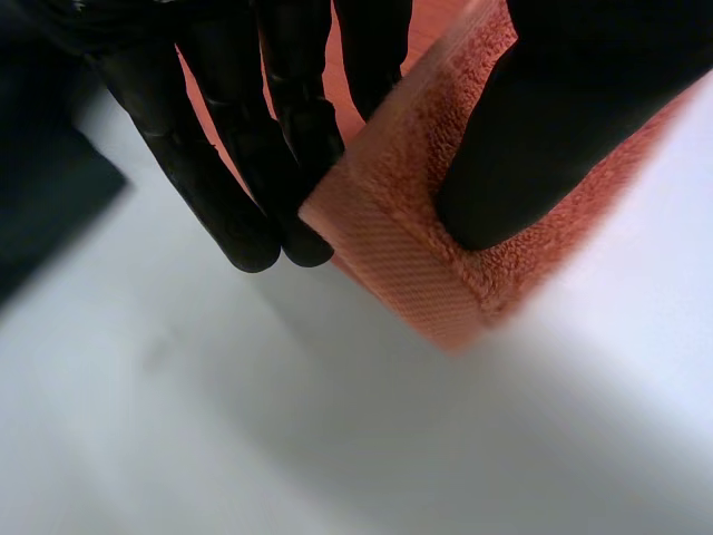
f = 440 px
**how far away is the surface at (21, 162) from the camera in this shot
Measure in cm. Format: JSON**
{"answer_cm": 24.2}

